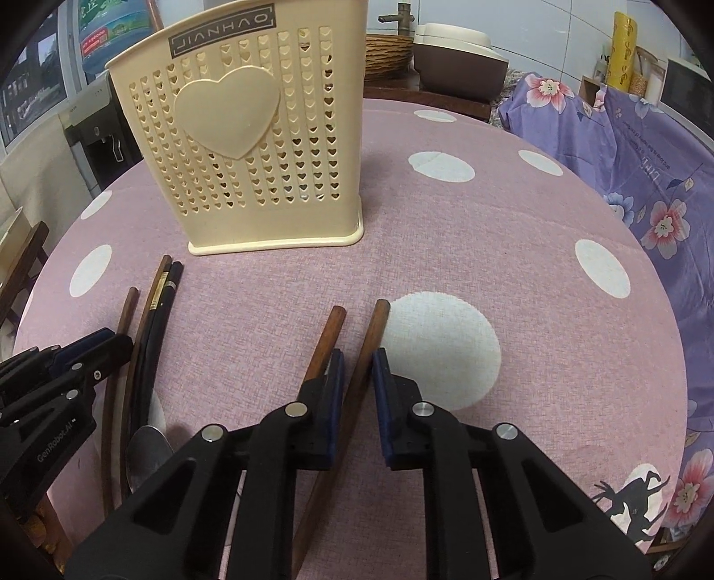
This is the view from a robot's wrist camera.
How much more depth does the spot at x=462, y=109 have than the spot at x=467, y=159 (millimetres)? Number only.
244
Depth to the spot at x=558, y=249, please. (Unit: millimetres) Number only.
181
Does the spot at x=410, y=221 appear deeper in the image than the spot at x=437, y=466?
Yes
